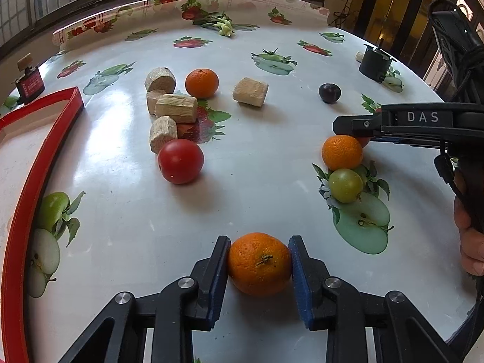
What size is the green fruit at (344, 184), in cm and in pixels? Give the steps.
Real size ~ 2.5 cm
Opposite edges: (334, 198), (354, 171)
Size in pixels = sqrt((354 - 334)**2 + (198 - 171)**2) = 34 px
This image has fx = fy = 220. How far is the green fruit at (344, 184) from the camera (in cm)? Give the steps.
Depth = focal length * real size / size in pixels = 220 * 2.5 / 34 = 16.2 cm
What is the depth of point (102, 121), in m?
0.181
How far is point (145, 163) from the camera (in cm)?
15.8
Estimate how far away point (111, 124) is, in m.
0.179
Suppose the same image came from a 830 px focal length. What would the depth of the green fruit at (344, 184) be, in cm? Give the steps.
Depth = focal length * real size / size in pixels = 830 * 2.5 / 34 = 61.0 cm
